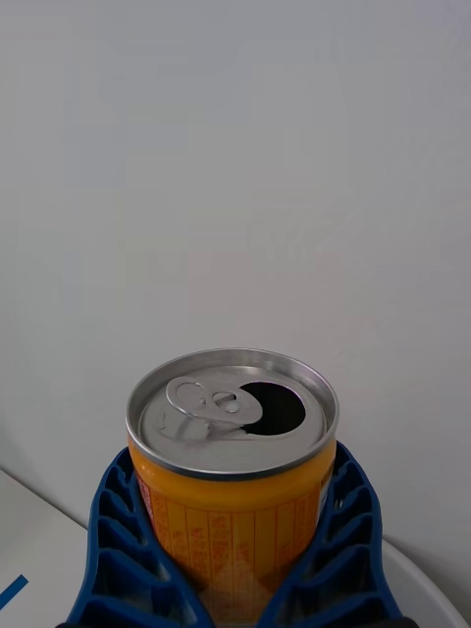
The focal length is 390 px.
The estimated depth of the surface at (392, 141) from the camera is 139 millimeters.
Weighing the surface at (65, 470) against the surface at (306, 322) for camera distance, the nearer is the surface at (306, 322).
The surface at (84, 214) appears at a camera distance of 247 millimeters.
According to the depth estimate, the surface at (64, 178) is 243 millimeters from the camera.
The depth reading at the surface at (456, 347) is 158 millimeters.
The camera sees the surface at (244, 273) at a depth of 199 millimeters.
